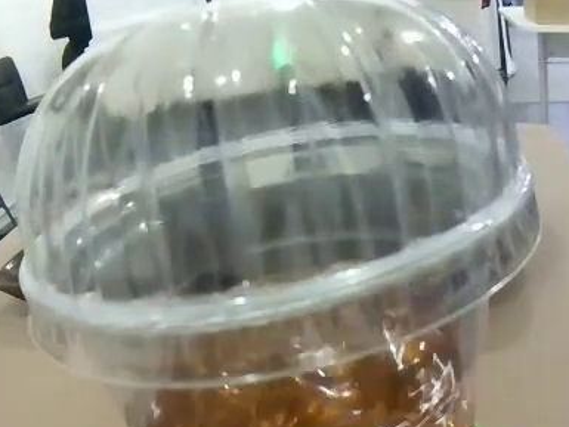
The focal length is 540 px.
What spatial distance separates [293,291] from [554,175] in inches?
16.31

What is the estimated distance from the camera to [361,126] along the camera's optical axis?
78 mm

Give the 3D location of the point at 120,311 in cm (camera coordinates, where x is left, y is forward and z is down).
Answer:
(2.5, 7.7, 1.4)

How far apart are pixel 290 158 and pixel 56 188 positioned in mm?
40

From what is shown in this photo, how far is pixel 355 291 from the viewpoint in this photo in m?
0.074

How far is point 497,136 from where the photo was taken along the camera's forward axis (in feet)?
0.278

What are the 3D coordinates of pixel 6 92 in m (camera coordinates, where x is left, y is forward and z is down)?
(1.581, 2.724, -0.698)

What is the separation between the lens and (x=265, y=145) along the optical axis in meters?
0.077

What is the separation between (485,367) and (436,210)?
19.3 centimetres

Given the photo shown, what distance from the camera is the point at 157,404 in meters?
0.083

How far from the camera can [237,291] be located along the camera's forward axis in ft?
0.245

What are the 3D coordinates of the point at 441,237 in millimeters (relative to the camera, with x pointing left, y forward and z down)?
(-23, 78, 3)

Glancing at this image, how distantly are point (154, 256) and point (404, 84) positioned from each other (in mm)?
46

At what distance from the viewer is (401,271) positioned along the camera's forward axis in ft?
0.247

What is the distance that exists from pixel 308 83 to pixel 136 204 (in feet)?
0.103

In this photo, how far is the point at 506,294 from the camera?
28.9cm

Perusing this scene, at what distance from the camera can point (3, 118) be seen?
268.3 cm

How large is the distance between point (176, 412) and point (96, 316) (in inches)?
0.82
